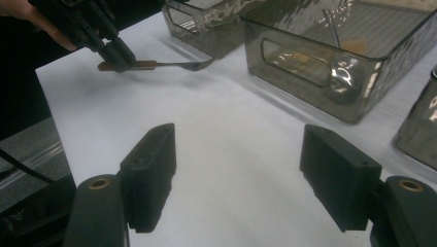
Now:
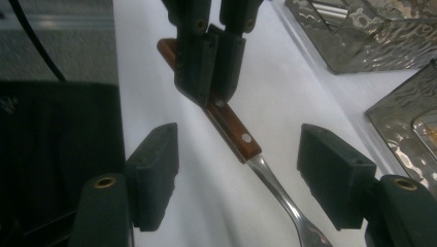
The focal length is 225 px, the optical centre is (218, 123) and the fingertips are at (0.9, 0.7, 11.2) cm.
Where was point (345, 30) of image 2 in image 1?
[201, 31]
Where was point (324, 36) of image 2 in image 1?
[198, 40]
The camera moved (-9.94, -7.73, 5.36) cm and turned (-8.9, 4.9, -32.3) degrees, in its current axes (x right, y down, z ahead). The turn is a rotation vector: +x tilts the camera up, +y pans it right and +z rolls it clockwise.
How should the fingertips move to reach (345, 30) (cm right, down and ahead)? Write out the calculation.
In image 1: (201, 31)
Lens distortion: small
With the camera's turn undone = (201, 31) rotated by (8.9, -4.9, 32.3) degrees = (247, -11)
Parallax in x = 247 − 345 = -98 px
Pixels from centre = 247 − 218 = 29 px
Depth = (focal length × move right − pixels from centre × move ahead) ÷ parallax = (225 × (-9.94) − 29 × 5.36) ÷ (-98) = (-2236.5 − 155.44) ÷ (-98) = -2391.94 ÷ (-98) = 24.4 cm
Right of the camera ≈ 13.9 cm
Down from the camera ≈ -10.3 cm
From the fingertips = (right, down, depth) − fingertips = (13.9, -10.3, 24.4) − (0.9, 0.7, 11.2) = (13.0, -11.0, 13.2) cm
Is that point where the fingertips would close? no
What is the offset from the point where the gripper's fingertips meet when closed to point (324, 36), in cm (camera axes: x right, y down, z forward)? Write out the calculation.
In image 1: (198, 40)
Lens distortion: small
With the camera's turn undone = (198, 40) rotated by (8.9, -4.9, 32.3) degrees = (239, -4)
Parallax in x = 239 − 324 = -85 px
Pixels from centre = 239 − 218 = 21 px
Depth = (focal length × move right − pixels from centre × move ahead) ÷ parallax = (225 × (-9.94) − 21 × 5.36) ÷ (-85) = (-2236.5 − 112.56) ÷ (-85) = -2349.06 ÷ (-85) = 27.6 cm
Right of the camera ≈ 13.1 cm
Down from the camera ≈ -10.8 cm
From the fingertips = (right, down, depth) − fingertips = (13.1, -10.8, 27.6) − (0.9, 0.7, 11.2) = (12.2, -11.5, 16.4) cm
Is that point where the fingertips would close? no
